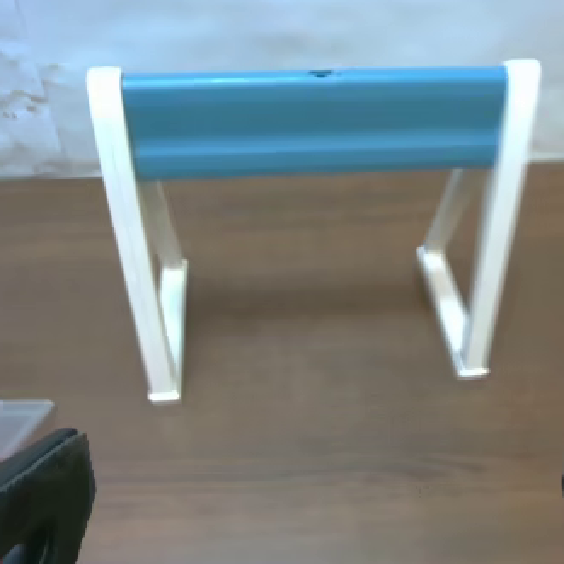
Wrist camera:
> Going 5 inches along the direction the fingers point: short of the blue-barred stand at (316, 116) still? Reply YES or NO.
YES
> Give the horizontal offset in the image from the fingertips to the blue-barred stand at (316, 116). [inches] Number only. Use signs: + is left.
+0.5
